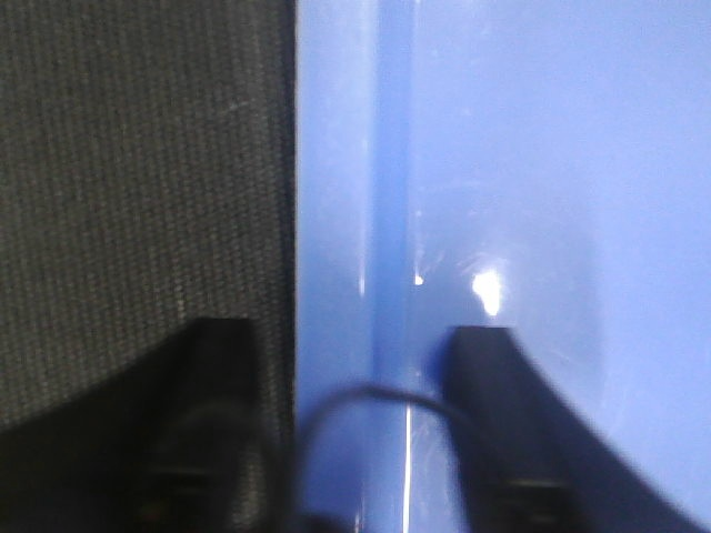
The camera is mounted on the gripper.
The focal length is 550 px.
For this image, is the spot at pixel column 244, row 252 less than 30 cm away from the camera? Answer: yes
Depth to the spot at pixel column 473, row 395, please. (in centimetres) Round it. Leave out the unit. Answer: 9
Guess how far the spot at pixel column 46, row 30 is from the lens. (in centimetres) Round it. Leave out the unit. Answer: 14
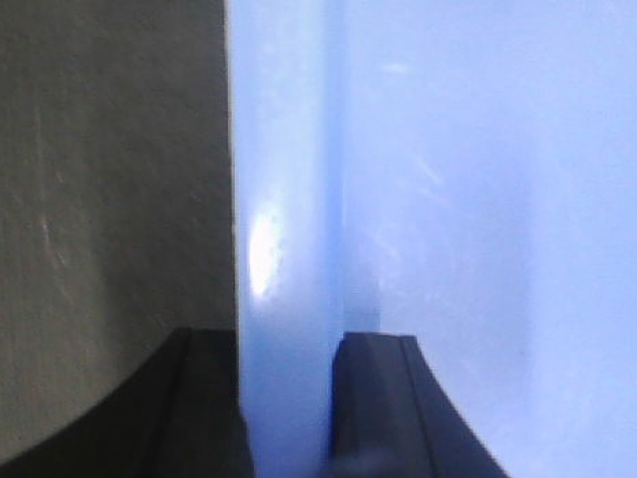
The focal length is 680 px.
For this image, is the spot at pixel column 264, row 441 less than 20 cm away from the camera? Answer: yes
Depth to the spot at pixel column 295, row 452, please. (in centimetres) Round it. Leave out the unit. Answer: 10
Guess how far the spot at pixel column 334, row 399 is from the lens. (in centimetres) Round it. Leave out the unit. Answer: 10
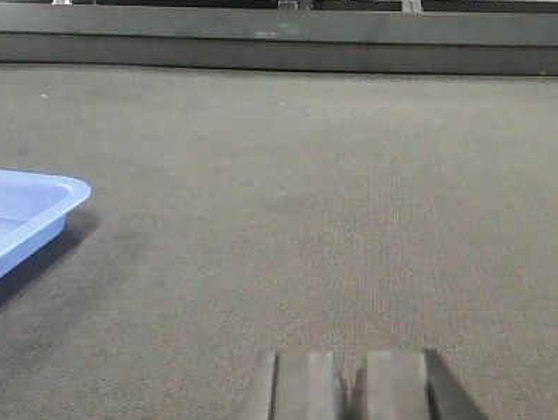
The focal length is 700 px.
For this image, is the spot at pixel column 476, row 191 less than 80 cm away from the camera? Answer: yes
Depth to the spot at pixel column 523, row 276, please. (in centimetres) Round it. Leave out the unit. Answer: 44
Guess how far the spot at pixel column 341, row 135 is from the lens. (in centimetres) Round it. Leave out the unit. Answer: 73
